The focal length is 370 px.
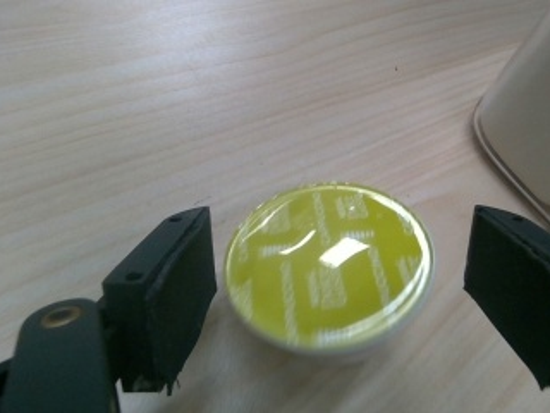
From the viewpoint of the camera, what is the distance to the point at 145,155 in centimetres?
14.6

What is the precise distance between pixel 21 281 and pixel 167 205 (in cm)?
4.8

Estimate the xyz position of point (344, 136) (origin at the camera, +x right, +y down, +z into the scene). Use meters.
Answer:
(0.032, -0.032, 0.167)

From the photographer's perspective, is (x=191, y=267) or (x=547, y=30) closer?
(x=191, y=267)

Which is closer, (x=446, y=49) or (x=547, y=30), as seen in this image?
(x=547, y=30)

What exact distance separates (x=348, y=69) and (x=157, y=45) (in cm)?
9.4

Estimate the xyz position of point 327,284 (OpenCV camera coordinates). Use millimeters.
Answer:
(13, 19, 88)

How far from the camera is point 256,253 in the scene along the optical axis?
0.099 m

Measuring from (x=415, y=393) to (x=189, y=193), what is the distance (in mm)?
103

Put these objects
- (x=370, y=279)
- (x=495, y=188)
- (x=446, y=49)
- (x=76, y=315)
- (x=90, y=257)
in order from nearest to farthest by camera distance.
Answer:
1. (x=76, y=315)
2. (x=370, y=279)
3. (x=90, y=257)
4. (x=495, y=188)
5. (x=446, y=49)

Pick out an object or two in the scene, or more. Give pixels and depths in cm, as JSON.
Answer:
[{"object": "table", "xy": [153, 104], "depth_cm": 16.0}, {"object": "yellow pod", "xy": [330, 265], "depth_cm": 9.2}]

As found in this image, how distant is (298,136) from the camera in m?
0.163

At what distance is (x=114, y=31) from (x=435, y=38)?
18.0 centimetres

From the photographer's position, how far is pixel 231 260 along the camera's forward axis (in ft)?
0.272

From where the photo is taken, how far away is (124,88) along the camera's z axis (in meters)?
0.161

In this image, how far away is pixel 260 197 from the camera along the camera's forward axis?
144 millimetres

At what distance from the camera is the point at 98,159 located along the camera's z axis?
142 mm

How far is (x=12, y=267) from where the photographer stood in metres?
0.118
